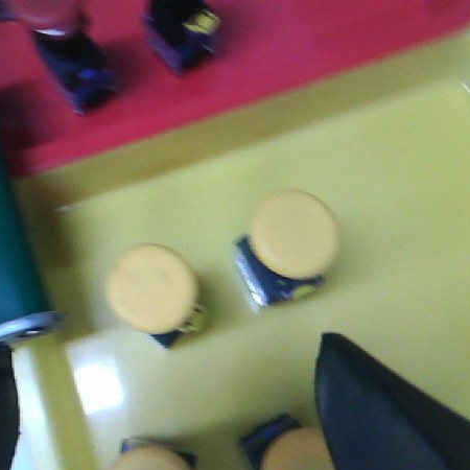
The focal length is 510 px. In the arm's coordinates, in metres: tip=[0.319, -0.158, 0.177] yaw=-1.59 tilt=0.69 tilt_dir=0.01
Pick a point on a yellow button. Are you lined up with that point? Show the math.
Yellow button: pixel (294, 237)
Going straight down, the gripper lands at: (183, 399)
Gap right in the image ≈ 0.051 m
Gap up in the image ≈ 0.063 m
Image right, in the arm's axes = (cos(yaw), sin(yaw)) = (cos(-1.59), sin(-1.59)) = (-0.019, -1.000)
Image up, in the arm's axes = (-sin(yaw), cos(yaw)) = (1.000, -0.019)
Move = gap right × image right + gap up × image up = 0.051 × (-0.019, -1.000) + 0.063 × (1.000, -0.019) = (0.062, -0.052) m
Goal = tip + move = (0.319, -0.158) + (0.062, -0.052) = (0.381, -0.210) m
Length of the move = √(0.062² + (-0.052)²) = 0.081 m
Lined up (within 0.02 m)? 0.081 ≥ 0.02, so no
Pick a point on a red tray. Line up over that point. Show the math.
Red tray: pixel (277, 44)
Going straight down, the gripper lands at: (183, 399)
Gap right in the image ≈ 0.067 m
Gap up in the image ≈ 0.214 m
Image right, in the arm's axes = (cos(yaw), sin(yaw)) = (cos(-1.59), sin(-1.59)) = (-0.019, -1.000)
Image up, in the arm's axes = (-sin(yaw), cos(yaw)) = (1.000, -0.019)
Move = gap right × image right + gap up × image up = 0.067 × (-0.019, -1.000) + 0.214 × (1.000, -0.019) = (0.213, -0.071) m
Goal = tip + move = (0.319, -0.158) + (0.213, -0.071) = (0.532, -0.229) m
Length of the move = √(0.213² + (-0.071)²) = 0.225 m
Lined up before the move (within 0.02 m)? 0.225 ≥ 0.02, so no
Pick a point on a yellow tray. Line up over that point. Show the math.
Yellow tray: pixel (391, 140)
Going straight down, the gripper lands at: (183, 399)
Gap right in the image ≈ 0.130 m
Gap up in the image ≈ 0.147 m
Image right, in the arm's axes = (cos(yaw), sin(yaw)) = (cos(-1.59), sin(-1.59)) = (-0.019, -1.000)
Image up, in the arm's axes = (-sin(yaw), cos(yaw)) = (1.000, -0.019)
Move = gap right × image right + gap up × image up = 0.130 × (-0.019, -1.000) + 0.147 × (1.000, -0.019) = (0.145, -0.133) m
Goal = tip + move = (0.319, -0.158) + (0.145, -0.133) = (0.464, -0.291) m
Length of the move = √(0.145² + (-0.133)²) = 0.197 m
Lined up before the move (within 0.02 m)? 0.197 ≥ 0.02, so no
